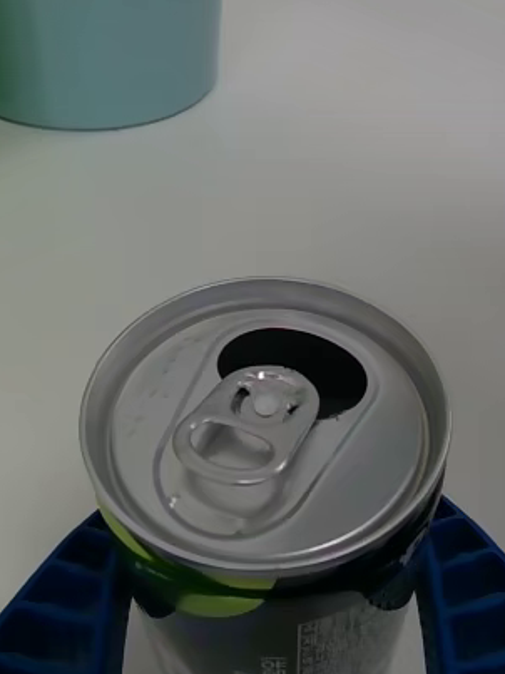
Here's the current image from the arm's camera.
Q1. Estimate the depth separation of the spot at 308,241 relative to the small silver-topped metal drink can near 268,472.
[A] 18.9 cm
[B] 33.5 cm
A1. [A] 18.9 cm

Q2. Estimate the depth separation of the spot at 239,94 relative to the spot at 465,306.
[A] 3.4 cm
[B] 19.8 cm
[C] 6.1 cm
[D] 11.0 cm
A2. [D] 11.0 cm

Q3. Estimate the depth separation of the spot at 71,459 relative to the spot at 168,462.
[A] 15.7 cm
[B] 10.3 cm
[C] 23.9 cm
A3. [B] 10.3 cm

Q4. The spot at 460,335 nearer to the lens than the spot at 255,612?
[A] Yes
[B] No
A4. [B] No

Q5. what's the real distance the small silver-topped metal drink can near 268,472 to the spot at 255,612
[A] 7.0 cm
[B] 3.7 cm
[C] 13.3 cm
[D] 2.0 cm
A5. [D] 2.0 cm

